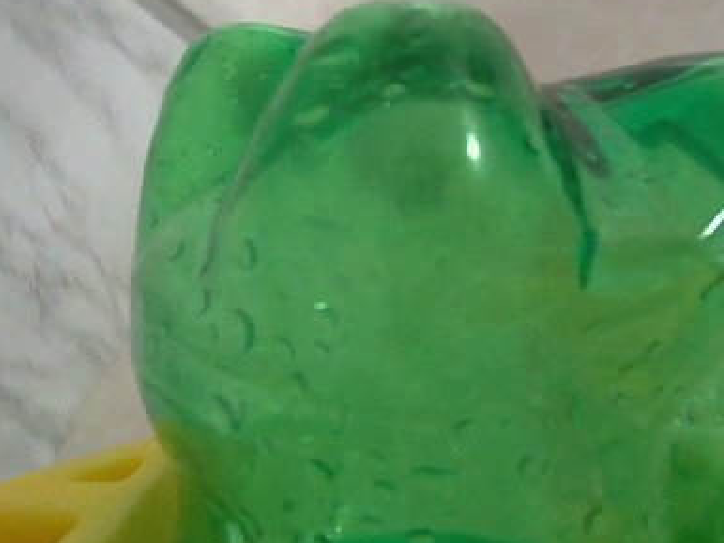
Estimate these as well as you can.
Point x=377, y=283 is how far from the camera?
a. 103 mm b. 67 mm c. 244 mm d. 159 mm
b
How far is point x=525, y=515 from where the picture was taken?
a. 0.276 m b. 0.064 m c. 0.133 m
b
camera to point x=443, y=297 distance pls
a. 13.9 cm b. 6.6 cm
b
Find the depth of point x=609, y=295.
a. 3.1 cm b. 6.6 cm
b
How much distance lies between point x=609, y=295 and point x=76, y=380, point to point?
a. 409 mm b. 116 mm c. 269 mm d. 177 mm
a
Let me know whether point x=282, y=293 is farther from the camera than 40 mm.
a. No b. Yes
b
